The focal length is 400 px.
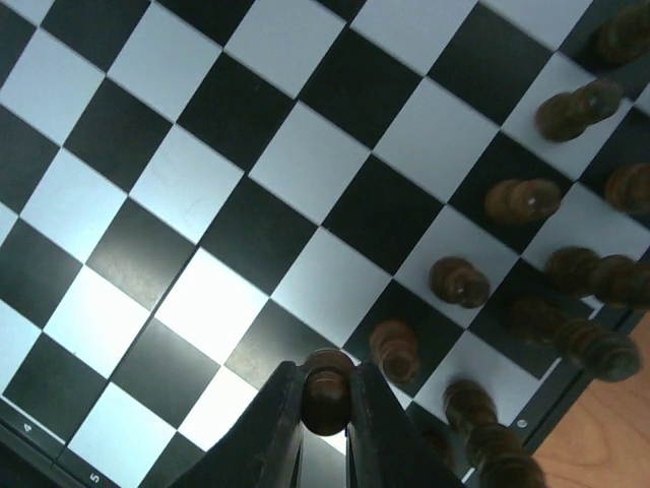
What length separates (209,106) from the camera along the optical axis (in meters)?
0.142

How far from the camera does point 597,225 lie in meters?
0.135

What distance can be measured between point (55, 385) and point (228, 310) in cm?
7.6

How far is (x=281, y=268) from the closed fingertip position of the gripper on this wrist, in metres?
0.057

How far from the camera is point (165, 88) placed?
0.143m

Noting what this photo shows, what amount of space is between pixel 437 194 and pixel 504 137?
0.030 m

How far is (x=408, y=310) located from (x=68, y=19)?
0.535 ft

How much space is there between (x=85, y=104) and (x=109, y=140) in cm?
1.6

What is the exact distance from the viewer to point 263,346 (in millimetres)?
145

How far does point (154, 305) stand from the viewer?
0.148 metres

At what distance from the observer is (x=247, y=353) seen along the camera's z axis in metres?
0.146

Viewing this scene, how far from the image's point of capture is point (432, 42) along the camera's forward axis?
5.37 inches

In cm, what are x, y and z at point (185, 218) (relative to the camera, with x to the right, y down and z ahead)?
(-5.1, -0.9, 14.5)

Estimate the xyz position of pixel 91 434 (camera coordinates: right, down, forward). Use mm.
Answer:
(-91, 74, 152)

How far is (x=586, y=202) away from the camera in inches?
5.33

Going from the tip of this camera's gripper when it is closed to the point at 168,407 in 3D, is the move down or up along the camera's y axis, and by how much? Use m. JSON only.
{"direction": "down", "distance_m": 0.028}

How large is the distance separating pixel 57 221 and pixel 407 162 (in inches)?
5.19

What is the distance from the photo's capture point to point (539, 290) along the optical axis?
13.8cm

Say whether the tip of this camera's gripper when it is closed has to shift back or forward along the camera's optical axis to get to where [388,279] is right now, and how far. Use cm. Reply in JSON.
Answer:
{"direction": "forward", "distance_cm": 4.6}

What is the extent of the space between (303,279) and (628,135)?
0.122 metres

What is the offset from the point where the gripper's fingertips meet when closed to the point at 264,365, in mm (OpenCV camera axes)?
(-23, 11, 50)

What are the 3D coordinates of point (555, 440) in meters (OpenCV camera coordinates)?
(0.091, 0.078, 0.156)
